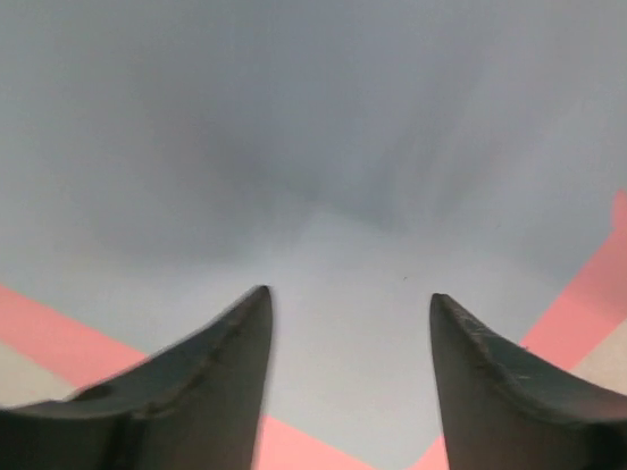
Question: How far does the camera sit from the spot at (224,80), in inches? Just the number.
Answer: 6.0

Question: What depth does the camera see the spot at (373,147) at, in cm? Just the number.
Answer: 16.4

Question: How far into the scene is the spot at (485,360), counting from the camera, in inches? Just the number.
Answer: 3.5

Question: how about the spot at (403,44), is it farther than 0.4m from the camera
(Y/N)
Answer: N

